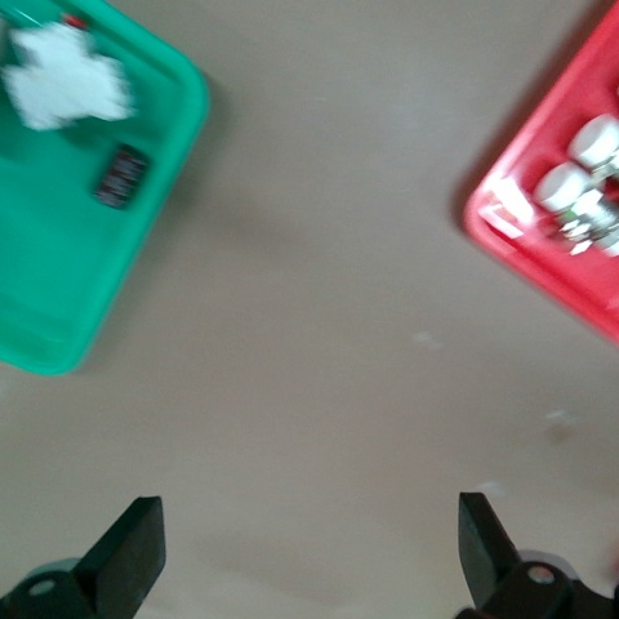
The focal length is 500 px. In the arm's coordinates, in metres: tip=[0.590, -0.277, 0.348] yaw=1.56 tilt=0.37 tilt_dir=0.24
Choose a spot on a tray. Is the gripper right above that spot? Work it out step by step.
Tray: pixel (27, 290)
Where the gripper would land: (298, 221)
Offset right in the picture ≈ -0.265 m
Offset up in the picture ≈ -0.055 m
Picture right, in the arm's axes = (cos(yaw), sin(yaw)) = (cos(1.56), sin(1.56)) = (0.011, 1.000)
Picture up, in the arm's axes = (-sin(yaw), cos(yaw)) = (-1.000, 0.011)
Move = offset right * picture right + offset up * picture up = -0.265 * (0.011, 1.000) + (-0.055) * (-1.000, 0.011) = (0.052, -0.266) m
New position = tip + move = (0.590, -0.277) + (0.052, -0.266) = (0.642, -0.543) m
Length of the move = sqrt(0.052^2 + (-0.266)^2) = 0.271 m
Lined up (within 0.02 m)? 0.271 >= 0.02, so no
